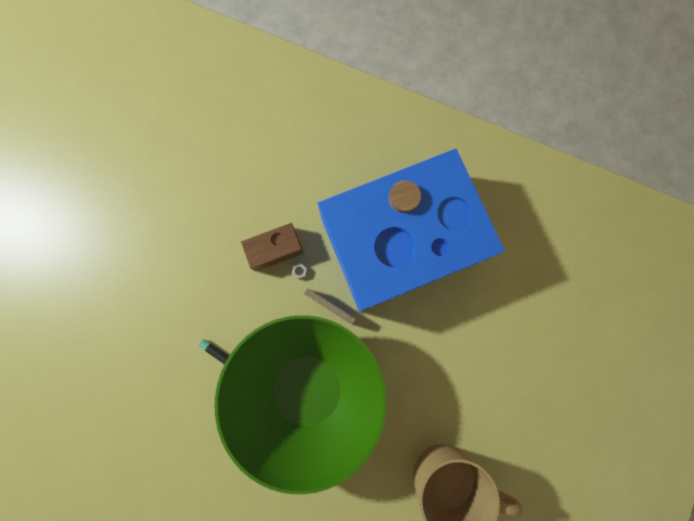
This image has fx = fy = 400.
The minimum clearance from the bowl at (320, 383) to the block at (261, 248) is 3 inches.
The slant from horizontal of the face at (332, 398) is 1°.
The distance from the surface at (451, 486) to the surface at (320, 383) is 7 inches.
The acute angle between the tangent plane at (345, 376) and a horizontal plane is 47°.
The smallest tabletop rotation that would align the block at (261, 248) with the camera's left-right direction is 21°.
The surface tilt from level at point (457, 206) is 1°.
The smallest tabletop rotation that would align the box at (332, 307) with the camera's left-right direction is 32°.
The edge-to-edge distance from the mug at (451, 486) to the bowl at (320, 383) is 2 inches.
